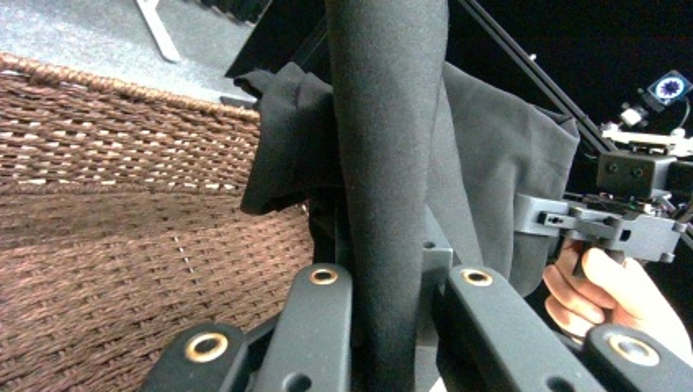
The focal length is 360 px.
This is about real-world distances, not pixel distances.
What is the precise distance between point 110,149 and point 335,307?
0.913ft

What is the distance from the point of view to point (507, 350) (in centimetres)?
5.1

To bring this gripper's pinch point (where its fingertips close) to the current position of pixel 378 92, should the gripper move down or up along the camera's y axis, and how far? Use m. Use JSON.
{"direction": "up", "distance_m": 0.024}

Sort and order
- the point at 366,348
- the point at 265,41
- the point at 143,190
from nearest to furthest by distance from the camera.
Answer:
the point at 366,348 < the point at 143,190 < the point at 265,41

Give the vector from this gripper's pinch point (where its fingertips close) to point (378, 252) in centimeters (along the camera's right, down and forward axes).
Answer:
(-0.4, 0.4, -4.4)

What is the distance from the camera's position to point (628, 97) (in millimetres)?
1032

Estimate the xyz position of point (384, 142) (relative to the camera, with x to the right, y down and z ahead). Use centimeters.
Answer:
(0.7, -0.9, 6.3)

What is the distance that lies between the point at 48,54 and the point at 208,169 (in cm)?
125.1

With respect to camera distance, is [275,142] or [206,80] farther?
[206,80]

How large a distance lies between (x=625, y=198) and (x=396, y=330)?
0.278 m

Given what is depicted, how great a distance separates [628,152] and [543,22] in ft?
3.614

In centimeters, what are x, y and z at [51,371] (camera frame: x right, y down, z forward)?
(-17.6, 10.6, 21.1)

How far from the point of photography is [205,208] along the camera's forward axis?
1.207 ft

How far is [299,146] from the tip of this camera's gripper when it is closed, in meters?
0.036

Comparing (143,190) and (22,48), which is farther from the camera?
(22,48)

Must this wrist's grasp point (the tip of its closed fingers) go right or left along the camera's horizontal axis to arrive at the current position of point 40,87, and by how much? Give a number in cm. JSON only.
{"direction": "left", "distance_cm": 18.6}

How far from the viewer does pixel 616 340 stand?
0.174ft

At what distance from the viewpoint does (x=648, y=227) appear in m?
0.226

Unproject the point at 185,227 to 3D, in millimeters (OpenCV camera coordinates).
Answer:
(-153, 31, 338)

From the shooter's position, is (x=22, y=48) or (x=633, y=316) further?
(x=22, y=48)

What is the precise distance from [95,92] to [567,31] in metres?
1.309

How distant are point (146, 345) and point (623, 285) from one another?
1.087ft

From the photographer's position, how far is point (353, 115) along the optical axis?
63 mm

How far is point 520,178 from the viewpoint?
22.5 centimetres

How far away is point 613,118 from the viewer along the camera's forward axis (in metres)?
1.056

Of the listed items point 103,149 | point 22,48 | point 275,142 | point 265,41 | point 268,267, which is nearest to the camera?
point 275,142

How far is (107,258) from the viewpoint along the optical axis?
0.895 ft
